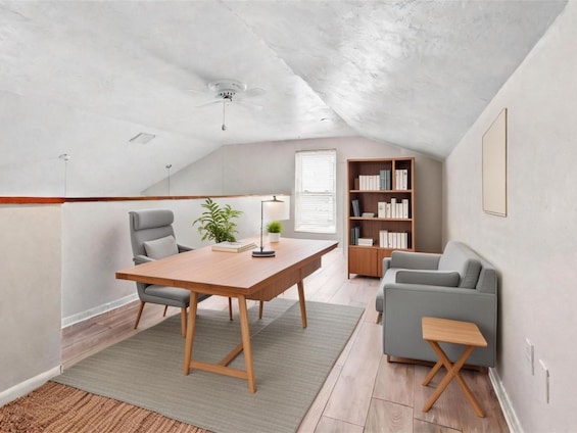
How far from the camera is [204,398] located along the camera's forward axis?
203cm

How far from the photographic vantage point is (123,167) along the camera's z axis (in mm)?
6344

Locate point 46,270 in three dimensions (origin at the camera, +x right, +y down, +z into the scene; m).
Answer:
(-1.60, 0.36, 2.25)

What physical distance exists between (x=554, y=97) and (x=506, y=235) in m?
0.87

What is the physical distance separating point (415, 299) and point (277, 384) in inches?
43.1

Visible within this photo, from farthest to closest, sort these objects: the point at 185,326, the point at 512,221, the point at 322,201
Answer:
1. the point at 322,201
2. the point at 185,326
3. the point at 512,221

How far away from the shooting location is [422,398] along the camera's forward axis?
6.61ft

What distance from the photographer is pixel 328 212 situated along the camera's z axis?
22.1 feet

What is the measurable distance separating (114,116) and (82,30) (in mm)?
2646

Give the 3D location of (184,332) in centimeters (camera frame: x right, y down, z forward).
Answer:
(-90, 100, 291)

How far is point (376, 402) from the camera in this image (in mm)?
1986

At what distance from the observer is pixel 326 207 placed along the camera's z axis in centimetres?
673

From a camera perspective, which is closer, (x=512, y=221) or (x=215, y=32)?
(x=512, y=221)

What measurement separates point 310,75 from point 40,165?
461cm

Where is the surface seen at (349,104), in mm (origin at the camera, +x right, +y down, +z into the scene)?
(617, -1122, 3345)

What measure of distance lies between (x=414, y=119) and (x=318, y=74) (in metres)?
1.07

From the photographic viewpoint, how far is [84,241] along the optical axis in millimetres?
3141

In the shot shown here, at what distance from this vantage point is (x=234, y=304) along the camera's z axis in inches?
148

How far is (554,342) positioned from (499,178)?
0.99m

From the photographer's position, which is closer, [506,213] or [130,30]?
[506,213]

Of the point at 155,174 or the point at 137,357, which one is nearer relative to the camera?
the point at 137,357

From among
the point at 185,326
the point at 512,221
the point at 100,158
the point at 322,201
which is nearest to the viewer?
the point at 512,221

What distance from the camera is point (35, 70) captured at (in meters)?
3.30
